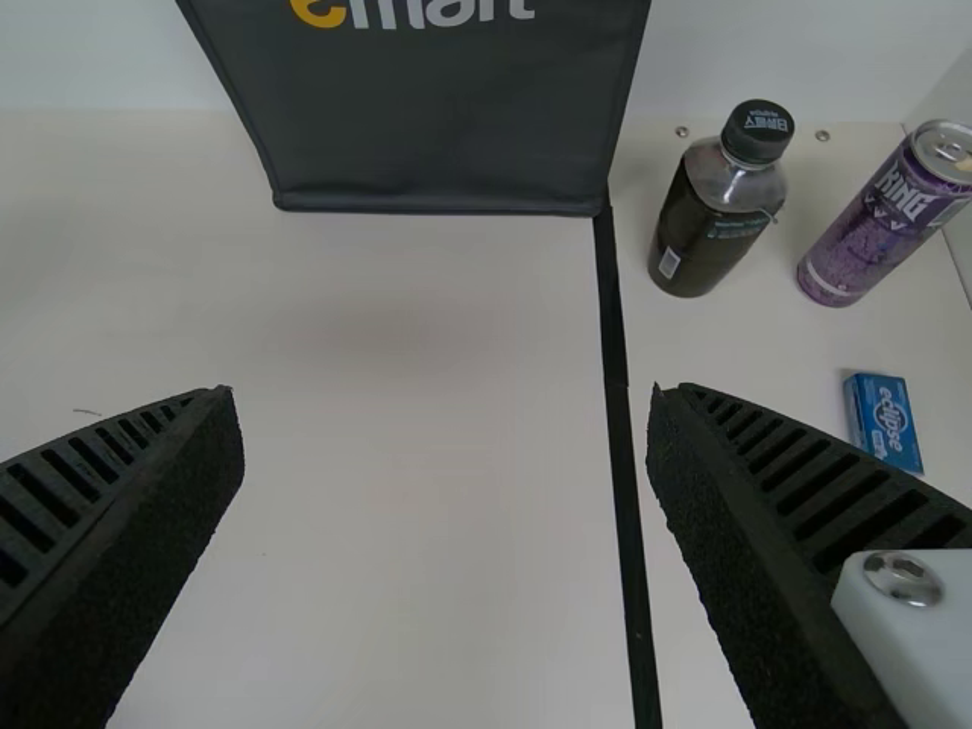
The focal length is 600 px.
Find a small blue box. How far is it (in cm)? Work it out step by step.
Pixel: (884, 419)
Opposite edges: (850, 431), (912, 419)
Size in pixels = √((912 − 850)² + (431 − 419)²) = 63 px
Physical size ≈ 4.5 cm
Depth = focal length × physical size / size in pixels = 600 × 4.5 / 63 = 42.9 cm
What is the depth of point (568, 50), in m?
0.397
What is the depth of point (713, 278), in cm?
47.5
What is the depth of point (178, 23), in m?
0.513
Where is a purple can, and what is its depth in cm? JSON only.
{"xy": [890, 211], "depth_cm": 40.6}
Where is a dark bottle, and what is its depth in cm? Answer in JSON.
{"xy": [720, 196], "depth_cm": 39.8}
